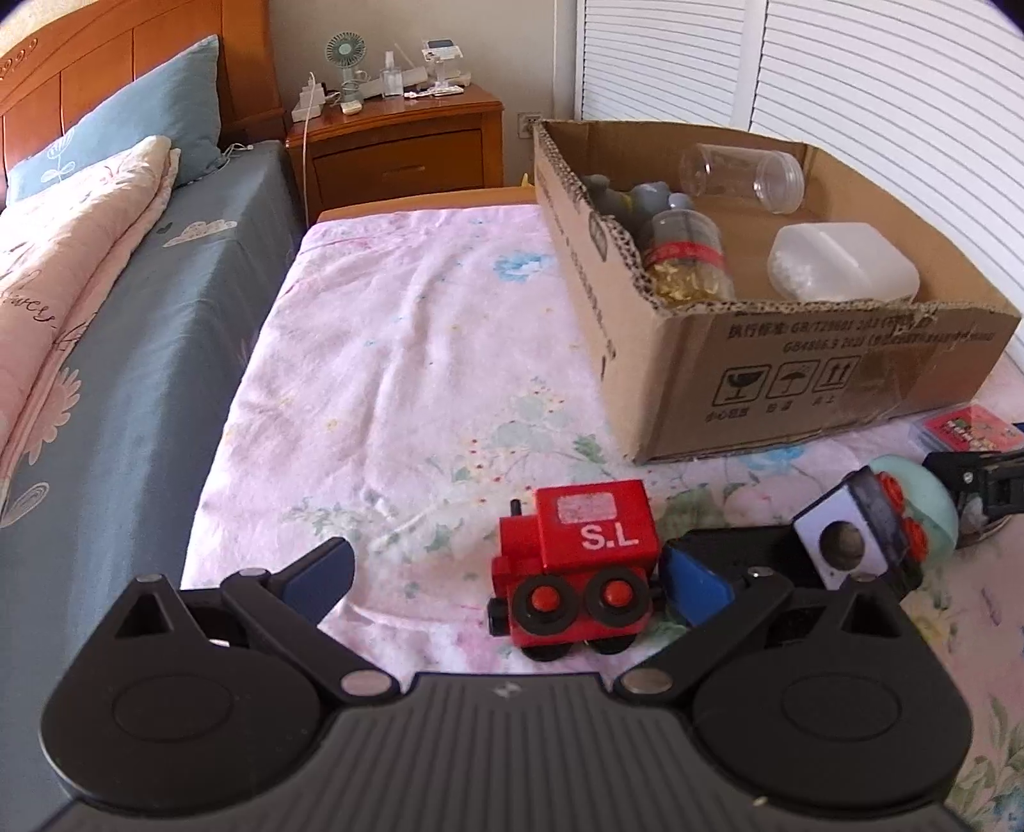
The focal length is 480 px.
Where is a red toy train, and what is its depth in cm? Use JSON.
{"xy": [574, 567], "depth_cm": 12.4}
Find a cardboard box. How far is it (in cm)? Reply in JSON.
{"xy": [759, 371], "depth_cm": 14.8}
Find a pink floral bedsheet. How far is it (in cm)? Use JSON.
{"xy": [417, 385], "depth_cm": 21.9}
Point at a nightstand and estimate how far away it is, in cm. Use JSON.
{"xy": [403, 145], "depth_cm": 88.2}
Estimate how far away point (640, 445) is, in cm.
17.2
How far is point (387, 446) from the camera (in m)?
0.196
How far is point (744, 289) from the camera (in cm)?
23.5
